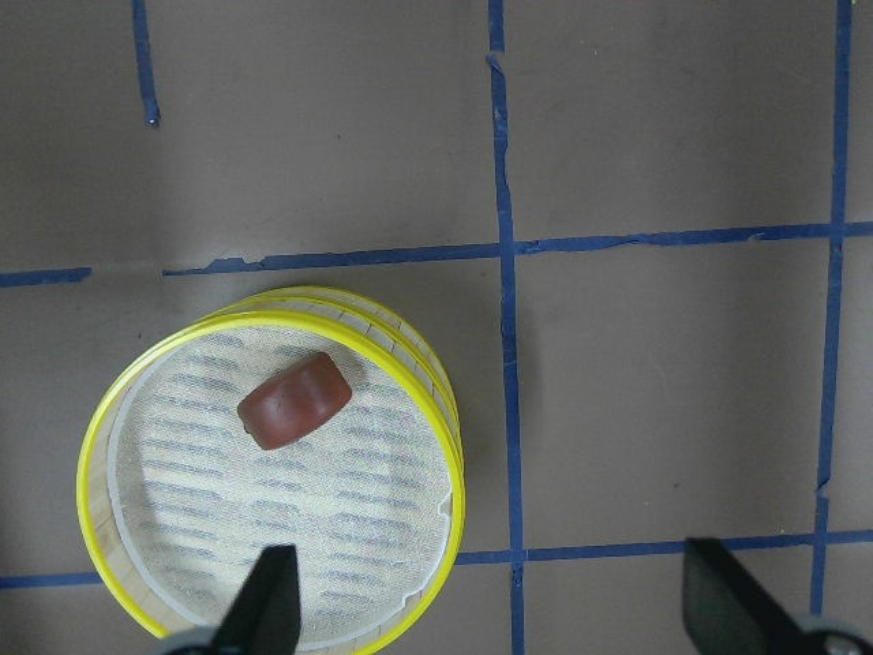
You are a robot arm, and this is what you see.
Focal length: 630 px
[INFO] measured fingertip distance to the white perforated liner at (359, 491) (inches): 10
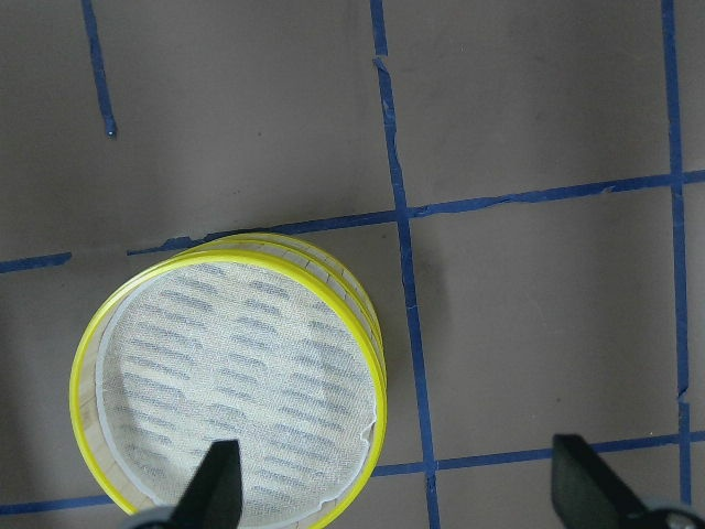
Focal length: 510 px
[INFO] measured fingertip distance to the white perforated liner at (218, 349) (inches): 10
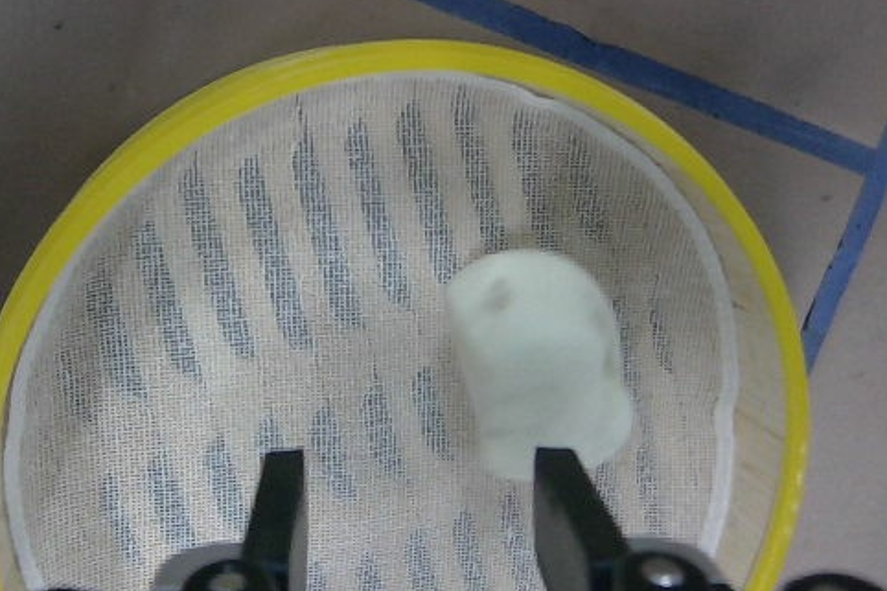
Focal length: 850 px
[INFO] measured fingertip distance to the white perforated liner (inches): 4
